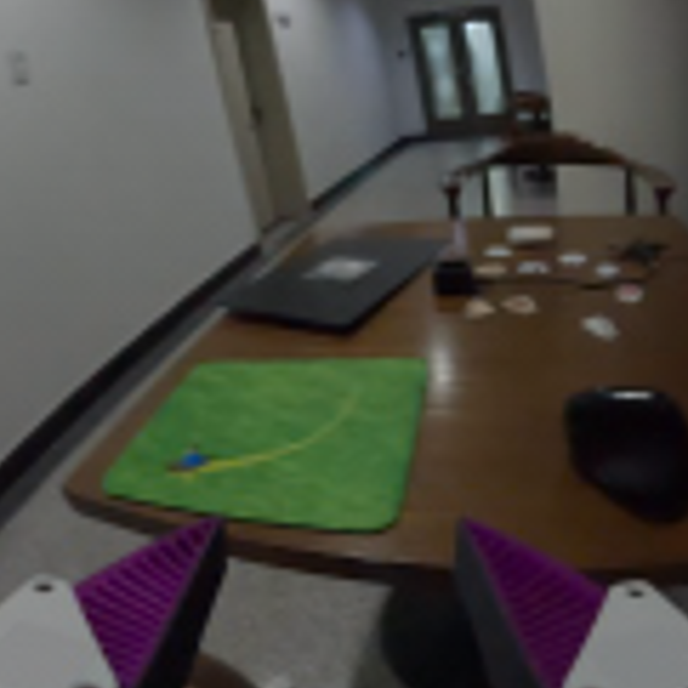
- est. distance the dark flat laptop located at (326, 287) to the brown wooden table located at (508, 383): 30.8 centimeters
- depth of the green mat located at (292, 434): 41.4 centimeters
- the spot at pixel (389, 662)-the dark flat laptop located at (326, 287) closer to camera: The dark flat laptop located at (326, 287)
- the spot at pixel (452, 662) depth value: 80.8 centimeters
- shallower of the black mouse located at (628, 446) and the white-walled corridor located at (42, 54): The black mouse
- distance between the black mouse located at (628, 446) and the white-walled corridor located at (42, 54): 221.3 centimeters
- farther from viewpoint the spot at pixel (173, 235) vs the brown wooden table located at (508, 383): The spot at pixel (173, 235)
